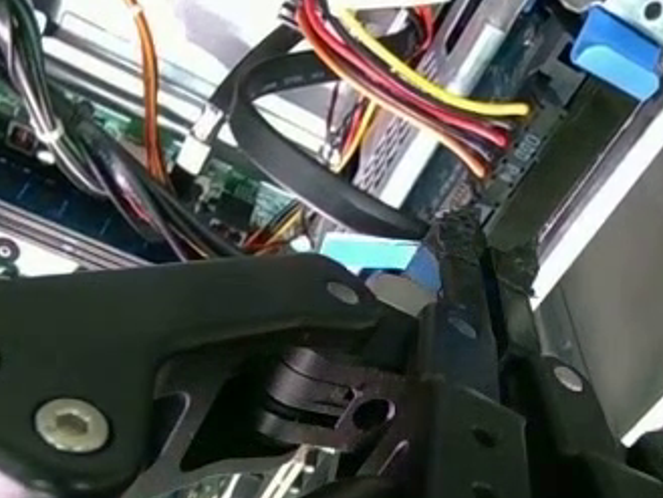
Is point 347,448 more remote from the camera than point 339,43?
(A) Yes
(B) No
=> B
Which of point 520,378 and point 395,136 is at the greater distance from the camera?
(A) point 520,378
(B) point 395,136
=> B
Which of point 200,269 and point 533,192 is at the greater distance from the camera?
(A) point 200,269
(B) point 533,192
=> B
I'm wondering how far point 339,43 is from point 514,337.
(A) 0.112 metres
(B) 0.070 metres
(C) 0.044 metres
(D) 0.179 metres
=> B
